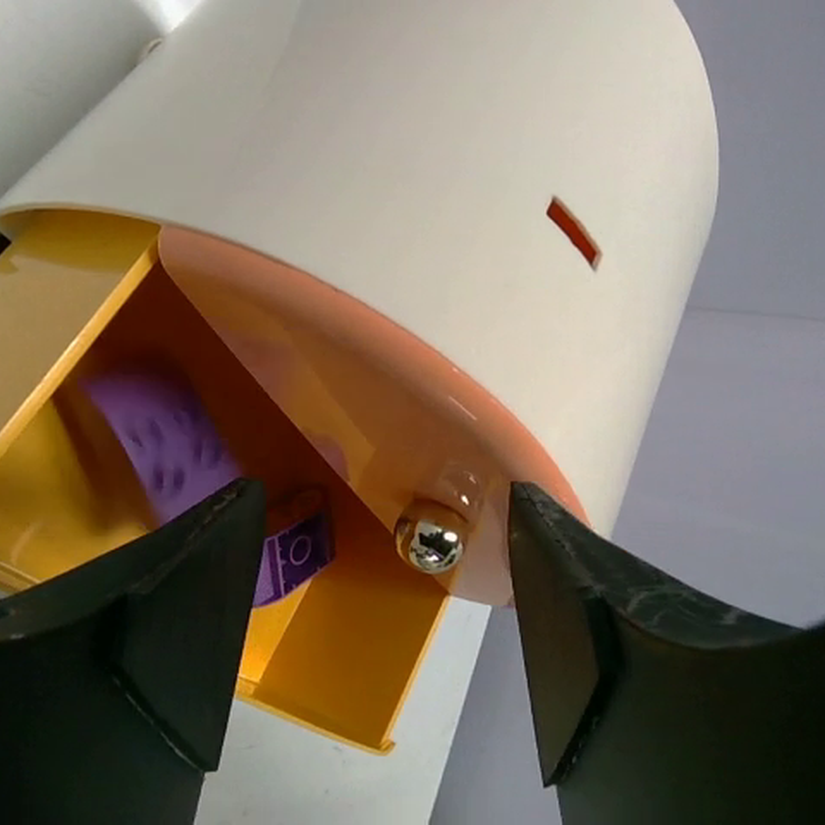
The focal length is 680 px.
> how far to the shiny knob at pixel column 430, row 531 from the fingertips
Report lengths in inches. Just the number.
2.3
